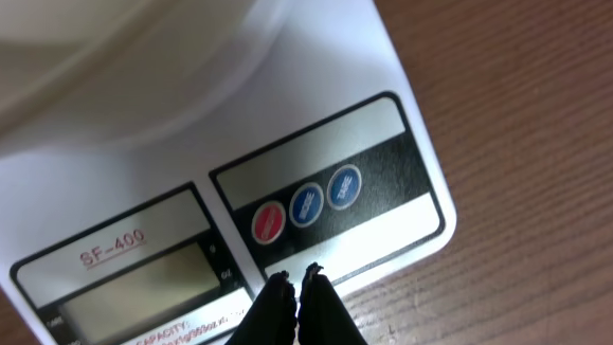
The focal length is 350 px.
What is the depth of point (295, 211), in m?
0.118
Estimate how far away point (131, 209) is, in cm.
11.3
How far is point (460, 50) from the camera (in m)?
0.135
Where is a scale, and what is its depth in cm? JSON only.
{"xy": [134, 238], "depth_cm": 11.5}
